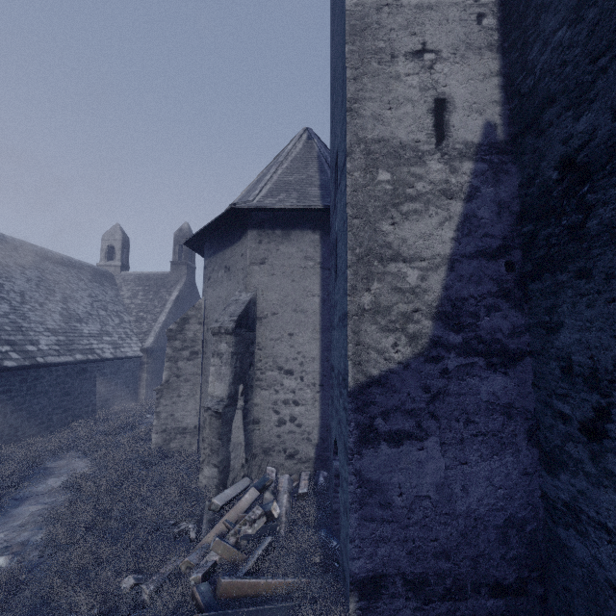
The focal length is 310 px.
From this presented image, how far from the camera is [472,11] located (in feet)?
15.7

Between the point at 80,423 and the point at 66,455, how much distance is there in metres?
2.99

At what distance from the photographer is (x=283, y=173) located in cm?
963

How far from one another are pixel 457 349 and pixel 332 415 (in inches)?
129

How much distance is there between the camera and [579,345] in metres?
3.36

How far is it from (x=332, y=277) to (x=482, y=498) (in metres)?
4.57

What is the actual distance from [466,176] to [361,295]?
2.33 meters

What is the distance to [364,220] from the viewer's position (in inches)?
171

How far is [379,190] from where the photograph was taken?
440 centimetres

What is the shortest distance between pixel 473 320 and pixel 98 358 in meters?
15.1

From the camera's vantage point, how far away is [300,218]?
8664 mm

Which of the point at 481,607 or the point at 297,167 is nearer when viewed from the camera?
the point at 481,607

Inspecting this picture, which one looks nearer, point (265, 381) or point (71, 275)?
point (265, 381)

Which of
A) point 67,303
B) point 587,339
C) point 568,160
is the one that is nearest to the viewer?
point 587,339

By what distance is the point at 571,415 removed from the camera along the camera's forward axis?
136 inches

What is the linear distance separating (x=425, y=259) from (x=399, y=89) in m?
2.63

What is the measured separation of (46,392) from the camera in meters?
11.2

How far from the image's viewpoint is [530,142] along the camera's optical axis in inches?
163

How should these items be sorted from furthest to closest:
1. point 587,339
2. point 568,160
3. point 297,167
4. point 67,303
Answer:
1. point 67,303
2. point 297,167
3. point 568,160
4. point 587,339

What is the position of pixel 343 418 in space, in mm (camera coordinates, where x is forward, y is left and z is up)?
(4570, -521, -1635)

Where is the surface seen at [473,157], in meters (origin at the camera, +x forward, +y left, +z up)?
(4.46, -2.39, 2.18)

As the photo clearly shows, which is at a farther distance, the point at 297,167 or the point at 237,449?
the point at 297,167

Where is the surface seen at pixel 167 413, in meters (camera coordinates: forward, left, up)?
(9.92, 4.51, -3.40)
